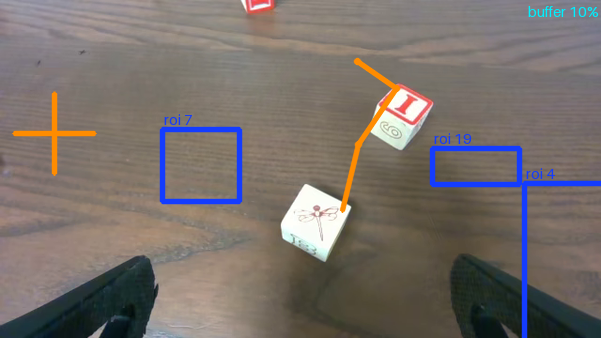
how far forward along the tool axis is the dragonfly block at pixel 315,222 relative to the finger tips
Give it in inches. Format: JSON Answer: {"result_in": 2.7}
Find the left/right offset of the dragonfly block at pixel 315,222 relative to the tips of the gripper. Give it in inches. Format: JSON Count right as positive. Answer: {"right_in": 0.4}
